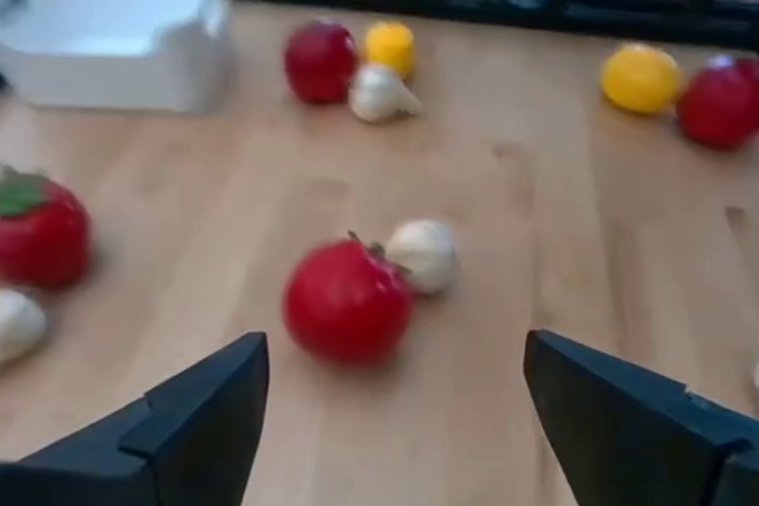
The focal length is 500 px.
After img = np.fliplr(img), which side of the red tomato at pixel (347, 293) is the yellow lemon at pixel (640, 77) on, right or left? Left.
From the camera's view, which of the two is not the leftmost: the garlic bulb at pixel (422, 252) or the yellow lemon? The yellow lemon.
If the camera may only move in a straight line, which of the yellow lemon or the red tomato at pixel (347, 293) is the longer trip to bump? The yellow lemon.
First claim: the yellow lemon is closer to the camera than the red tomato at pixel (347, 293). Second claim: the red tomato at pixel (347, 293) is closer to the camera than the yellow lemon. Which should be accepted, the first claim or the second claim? The second claim.
